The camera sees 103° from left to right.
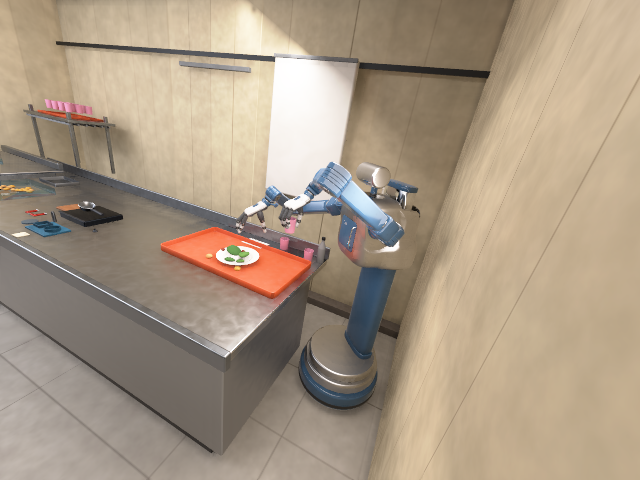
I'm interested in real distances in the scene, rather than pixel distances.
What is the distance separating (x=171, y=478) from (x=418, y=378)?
141.2 centimetres

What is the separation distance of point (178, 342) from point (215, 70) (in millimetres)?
2733

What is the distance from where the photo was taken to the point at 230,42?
2.488 metres

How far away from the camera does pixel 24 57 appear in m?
3.137

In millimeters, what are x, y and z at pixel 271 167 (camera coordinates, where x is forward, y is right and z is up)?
(2567, -489, 730)

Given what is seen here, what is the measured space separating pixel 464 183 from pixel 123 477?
2.318 metres

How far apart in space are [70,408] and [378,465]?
183.5cm

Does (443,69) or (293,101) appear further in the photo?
(293,101)

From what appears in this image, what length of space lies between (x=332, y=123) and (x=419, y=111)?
70.8 cm

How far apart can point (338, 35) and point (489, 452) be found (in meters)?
2.648

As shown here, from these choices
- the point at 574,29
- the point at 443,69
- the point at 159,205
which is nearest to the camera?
the point at 574,29

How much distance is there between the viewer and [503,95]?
1022 millimetres

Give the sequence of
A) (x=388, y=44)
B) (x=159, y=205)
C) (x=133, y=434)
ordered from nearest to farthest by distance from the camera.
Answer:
1. (x=133, y=434)
2. (x=388, y=44)
3. (x=159, y=205)

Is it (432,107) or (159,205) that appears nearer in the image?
(432,107)

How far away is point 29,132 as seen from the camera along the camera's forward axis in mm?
3354

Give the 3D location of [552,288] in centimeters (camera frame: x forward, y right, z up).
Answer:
(31.9, 29.1, -6.1)

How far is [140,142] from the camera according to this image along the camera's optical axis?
338.2cm

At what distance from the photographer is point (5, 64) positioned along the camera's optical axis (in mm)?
3022

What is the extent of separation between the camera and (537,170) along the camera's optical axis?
0.474 metres

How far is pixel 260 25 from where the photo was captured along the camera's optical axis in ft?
7.640

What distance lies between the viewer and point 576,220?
31.4cm

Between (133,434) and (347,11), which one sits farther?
(347,11)

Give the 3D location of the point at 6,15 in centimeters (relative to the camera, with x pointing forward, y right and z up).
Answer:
(292.9, -360.4, 258.1)
